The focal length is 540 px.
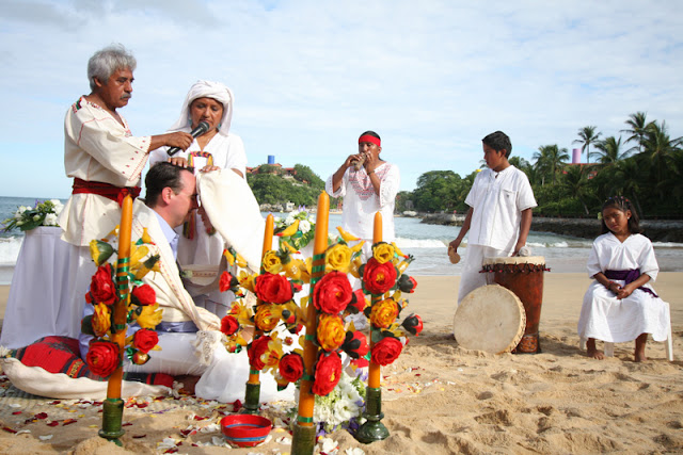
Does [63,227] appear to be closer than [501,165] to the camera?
Yes

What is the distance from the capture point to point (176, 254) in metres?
3.89

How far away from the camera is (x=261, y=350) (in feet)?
7.97

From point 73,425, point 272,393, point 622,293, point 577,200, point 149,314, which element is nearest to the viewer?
point 149,314

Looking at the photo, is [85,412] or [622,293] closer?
[85,412]

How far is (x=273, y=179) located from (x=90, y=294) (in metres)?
38.7

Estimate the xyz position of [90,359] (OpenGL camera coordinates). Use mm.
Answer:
(-1056, -556, -2250)

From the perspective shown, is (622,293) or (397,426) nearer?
(397,426)

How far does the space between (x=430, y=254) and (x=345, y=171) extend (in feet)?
43.2

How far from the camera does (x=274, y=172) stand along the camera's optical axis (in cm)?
5050

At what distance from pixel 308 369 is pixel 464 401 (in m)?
1.78

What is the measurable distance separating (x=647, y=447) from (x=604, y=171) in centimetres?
4592

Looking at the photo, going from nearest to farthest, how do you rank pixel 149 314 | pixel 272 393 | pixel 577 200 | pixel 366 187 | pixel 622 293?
pixel 149 314, pixel 272 393, pixel 622 293, pixel 366 187, pixel 577 200

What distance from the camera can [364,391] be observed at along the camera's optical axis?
2873mm

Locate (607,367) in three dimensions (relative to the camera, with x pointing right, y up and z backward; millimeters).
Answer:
(2212, -1162, -4449)

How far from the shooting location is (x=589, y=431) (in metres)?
2.85

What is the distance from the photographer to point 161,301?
11.6 feet

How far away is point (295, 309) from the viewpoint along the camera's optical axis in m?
2.16

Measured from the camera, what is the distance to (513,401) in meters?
3.39

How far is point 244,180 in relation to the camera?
4.12 metres

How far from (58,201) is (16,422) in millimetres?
2405

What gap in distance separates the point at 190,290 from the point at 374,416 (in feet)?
6.67

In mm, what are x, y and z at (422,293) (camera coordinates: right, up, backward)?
(1419, -1165, -9430)
